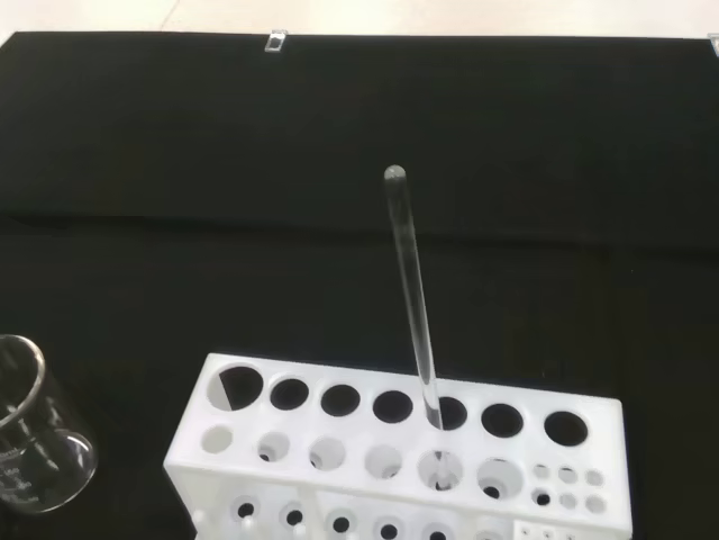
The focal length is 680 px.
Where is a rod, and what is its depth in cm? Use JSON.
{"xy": [412, 305], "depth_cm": 29.3}
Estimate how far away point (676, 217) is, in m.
0.573
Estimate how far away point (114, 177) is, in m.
0.654
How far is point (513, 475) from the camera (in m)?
0.340
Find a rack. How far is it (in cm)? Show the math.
Pixel: (392, 444)
Opposite edges: (170, 446), (625, 446)
Span in the image = 625 − 170 = 455 px
True span ≈ 22.9 cm
Depth = focal length × true span ÷ span in the image = 680 × 22.9 ÷ 455 = 34.2 cm
